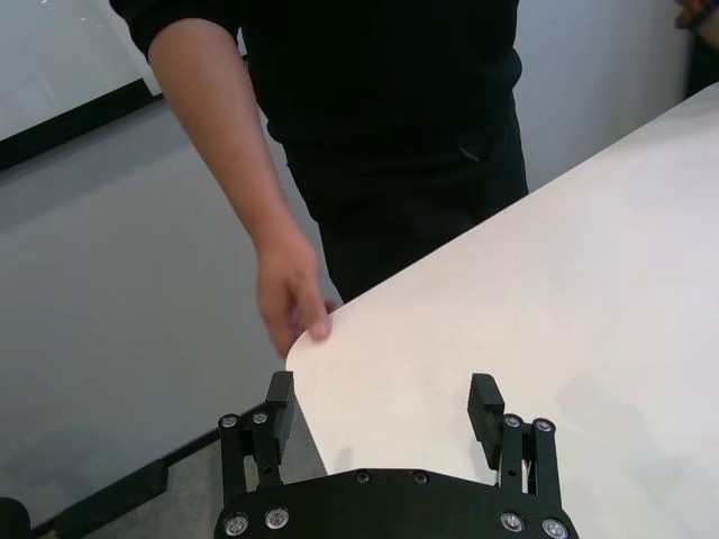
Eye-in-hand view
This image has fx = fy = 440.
**Question:** What depth does the camera see the surface at [287, 328] at (millimetres)? Tell me briefly.
**Answer:** Depth: 405 mm.

**Question:** Depth reading at the surface at [124, 472] (millimetres)? Tell me briefly.
**Answer:** Estimated at 1473 mm.

**Question:** What distance is the surface at [63, 502] from the camera at (millimetres)? Tell me briefly.
**Answer:** Looks like 1442 mm.

**Question:** What depth does the camera see the surface at [75, 464] at (millimetres)? Tell me briefly.
**Answer:** About 1397 mm from the camera.

**Question:** distance from camera to the surface at [601, 454] (millimetres)? Tell me briefly.
**Answer:** 202 mm or so.

**Question:** If you measured straight from the surface at [374, 423] to the surface at [287, 328] with a ruler, what would you get (millimetres)? Answer in a sentence.
**Answer:** The distance is about 148 mm.

**Question:** How much is the distance from the surface at [212, 129] to the surface at [601, 454] (millimetres)? Tell me briefly.
**Answer:** Around 377 mm.

**Question:** Depth to the surface at [212, 129], please. Report lengths in millimetres. Answer in a sentence.
**Answer:** It's roughly 397 mm from the lens.

